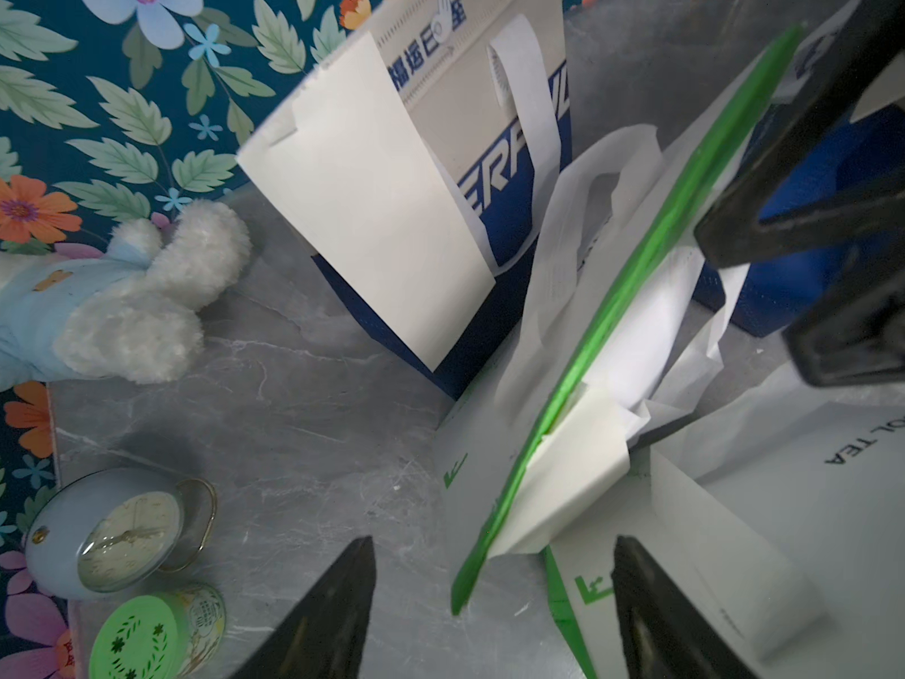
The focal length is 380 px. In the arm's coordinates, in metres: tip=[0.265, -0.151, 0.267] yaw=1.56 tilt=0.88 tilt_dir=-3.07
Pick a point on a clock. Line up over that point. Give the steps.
Clock: at (110, 529)
Where the gripper would land: (530, 528)
Offset right in the image ≈ -0.320 m
Offset up in the image ≈ 0.001 m
Image right, in the arm's axes = (cos(yaw), sin(yaw)) = (cos(1.56), sin(1.56)) = (0.011, 1.000)
Image up, in the arm's axes = (-sin(yaw), cos(yaw)) = (-1.000, 0.011)
Move = offset right · image right + offset up · image up = -0.320 · (0.011, 1.000) + 0.001 · (-1.000, 0.011) = (-0.005, -0.320) m
Goal = tip + move = (0.265, -0.151) + (-0.005, -0.320) = (0.260, -0.471) m
Distance to move = √((-0.005)² + (-0.320)²) = 0.320 m
Lined up before the move (within 0.02 m)? 0.320 ≥ 0.02, so no
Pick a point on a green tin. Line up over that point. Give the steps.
Green tin: at (157, 634)
Where the gripper would land: (530, 528)
Offset right in the image ≈ -0.281 m
Offset up in the image ≈ -0.068 m
Image right, in the arm's axes = (cos(yaw), sin(yaw)) = (cos(1.56), sin(1.56)) = (0.011, 1.000)
Image up, in the arm's axes = (-sin(yaw), cos(yaw)) = (-1.000, 0.011)
Move = offset right · image right + offset up · image up = -0.281 · (0.011, 1.000) + (-0.068) · (-1.000, 0.011) = (0.065, -0.282) m
Goal = tip + move = (0.265, -0.151) + (0.065, -0.282) = (0.330, -0.433) m
Distance to move = √(0.065² + (-0.282)²) = 0.289 m
Lined up before the move (within 0.02 m)? 0.289 ≥ 0.02, so no
